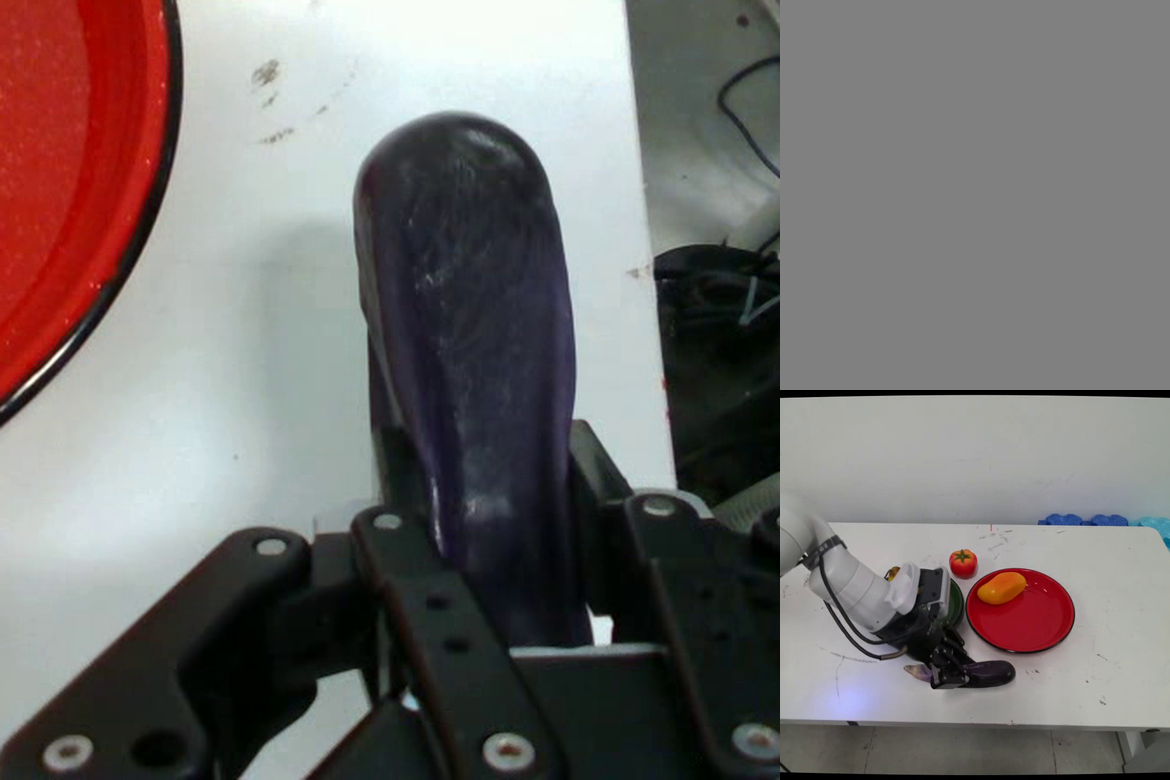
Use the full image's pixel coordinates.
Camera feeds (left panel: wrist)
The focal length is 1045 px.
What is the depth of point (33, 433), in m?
0.241
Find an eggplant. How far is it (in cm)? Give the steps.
Position in the image: (472, 364)
Opposite edges: (385, 393), (575, 371)
Size in pixels = sqrt((575 - 385)^2 + (393 - 371)^2) = 191 px
True size: about 3.3 cm
Distance = focal length * true size / size in pixels = 1045 * 3.3 / 191 = 18.1 cm
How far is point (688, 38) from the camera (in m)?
1.137
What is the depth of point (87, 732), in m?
0.106
